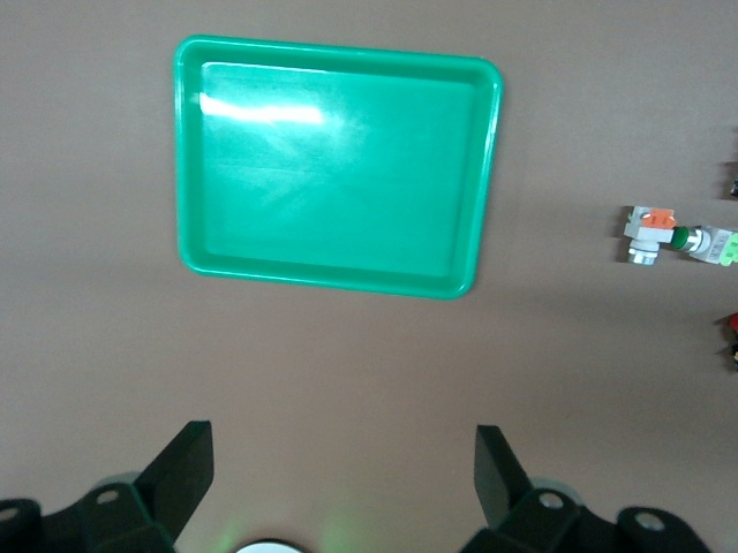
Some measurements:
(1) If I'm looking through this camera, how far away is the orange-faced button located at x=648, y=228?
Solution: roughly 47.2 centimeters
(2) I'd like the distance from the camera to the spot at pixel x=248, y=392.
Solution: roughly 58.4 centimeters
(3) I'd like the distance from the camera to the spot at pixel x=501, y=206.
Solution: roughly 50.1 centimeters
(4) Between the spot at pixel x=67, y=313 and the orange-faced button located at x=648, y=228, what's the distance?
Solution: roughly 69.7 centimeters
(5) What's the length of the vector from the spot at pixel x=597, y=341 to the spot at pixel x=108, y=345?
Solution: roughly 61.7 centimeters
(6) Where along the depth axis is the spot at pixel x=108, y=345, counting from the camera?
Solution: roughly 57.5 centimeters
